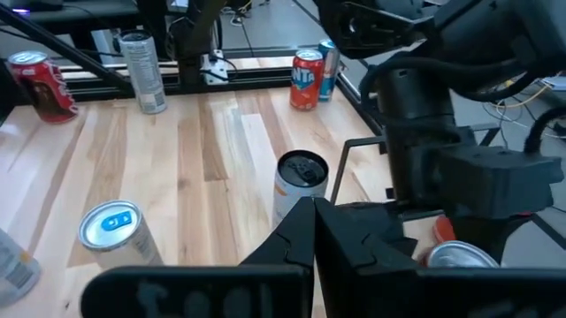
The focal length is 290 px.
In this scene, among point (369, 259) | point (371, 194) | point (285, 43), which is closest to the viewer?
point (369, 259)

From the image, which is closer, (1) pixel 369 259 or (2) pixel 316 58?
(1) pixel 369 259

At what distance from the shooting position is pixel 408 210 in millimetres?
219

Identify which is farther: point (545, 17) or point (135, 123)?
point (135, 123)

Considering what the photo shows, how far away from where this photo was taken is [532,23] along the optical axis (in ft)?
0.541

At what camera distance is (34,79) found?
502 millimetres

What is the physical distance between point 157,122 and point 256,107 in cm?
21.4

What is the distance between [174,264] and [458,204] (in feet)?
1.106

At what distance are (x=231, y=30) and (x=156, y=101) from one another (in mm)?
3046

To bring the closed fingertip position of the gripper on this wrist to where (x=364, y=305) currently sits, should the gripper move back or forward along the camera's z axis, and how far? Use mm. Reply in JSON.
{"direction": "back", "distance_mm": 54}

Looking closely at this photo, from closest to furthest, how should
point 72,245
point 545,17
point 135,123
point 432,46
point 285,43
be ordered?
point 545,17
point 432,46
point 72,245
point 135,123
point 285,43

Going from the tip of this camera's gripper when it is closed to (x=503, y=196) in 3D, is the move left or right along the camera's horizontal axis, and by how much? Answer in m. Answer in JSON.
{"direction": "right", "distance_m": 0.121}

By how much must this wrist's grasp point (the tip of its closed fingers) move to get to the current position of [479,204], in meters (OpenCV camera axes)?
(0.112, 0.009, 0.072)

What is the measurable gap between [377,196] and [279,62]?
1.713 ft

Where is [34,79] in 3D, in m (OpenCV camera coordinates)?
(-0.447, -0.143, 0.503)

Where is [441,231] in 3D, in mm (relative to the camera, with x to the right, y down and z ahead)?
(200, 92, 369)

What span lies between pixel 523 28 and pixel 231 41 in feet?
10.584

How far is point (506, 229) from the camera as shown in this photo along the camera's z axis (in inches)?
8.96

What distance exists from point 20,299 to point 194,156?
293 millimetres

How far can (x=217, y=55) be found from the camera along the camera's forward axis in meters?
0.770

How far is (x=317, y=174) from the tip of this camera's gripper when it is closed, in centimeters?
18.9

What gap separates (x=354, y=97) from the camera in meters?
0.702

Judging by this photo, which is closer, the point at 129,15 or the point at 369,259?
the point at 369,259

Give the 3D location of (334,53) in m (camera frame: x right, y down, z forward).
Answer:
(0.104, -0.234, 0.624)

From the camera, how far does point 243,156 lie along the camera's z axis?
0.538 m

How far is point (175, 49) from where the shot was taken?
2.065 ft

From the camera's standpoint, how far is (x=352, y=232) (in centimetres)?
7.5
